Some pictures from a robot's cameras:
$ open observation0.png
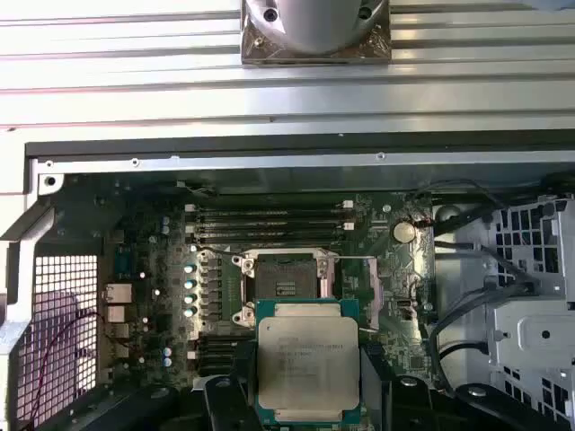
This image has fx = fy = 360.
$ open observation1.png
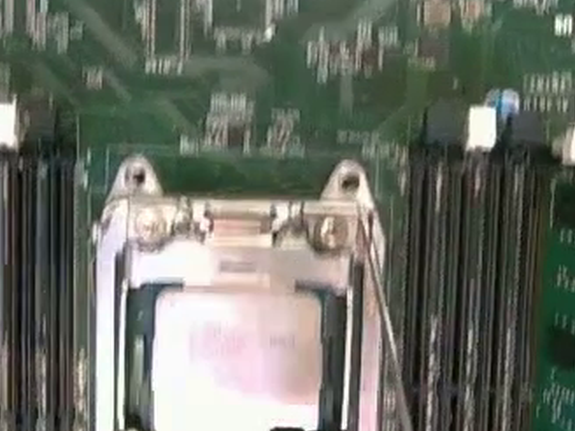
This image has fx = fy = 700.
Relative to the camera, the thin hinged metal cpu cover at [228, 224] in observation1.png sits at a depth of 17.8 cm.
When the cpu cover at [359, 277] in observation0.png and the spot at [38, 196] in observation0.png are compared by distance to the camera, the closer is the spot at [38, 196] in observation0.png.
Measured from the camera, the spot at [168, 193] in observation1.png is 18.2 cm away.
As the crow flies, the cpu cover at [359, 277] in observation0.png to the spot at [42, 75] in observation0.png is 39.5 cm.
